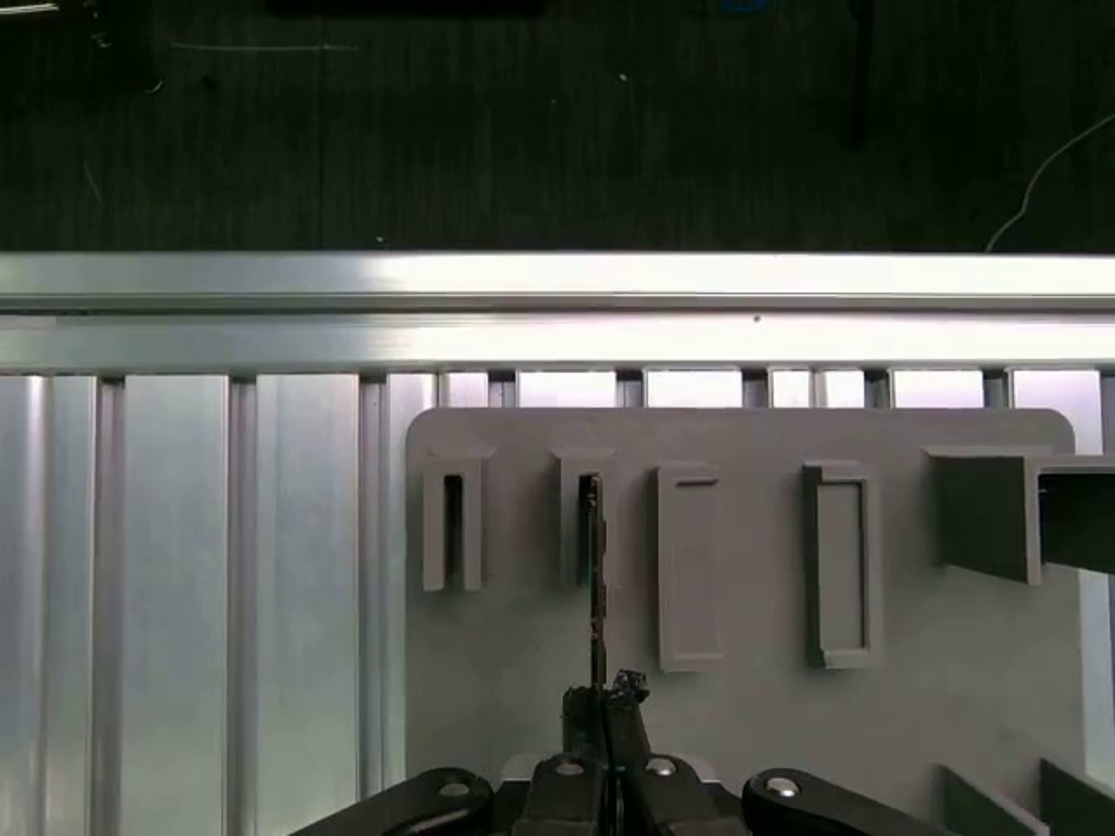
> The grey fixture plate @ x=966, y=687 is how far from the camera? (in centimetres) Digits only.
21.0
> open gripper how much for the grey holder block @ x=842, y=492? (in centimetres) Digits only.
2.1
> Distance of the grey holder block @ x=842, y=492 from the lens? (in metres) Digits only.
0.201
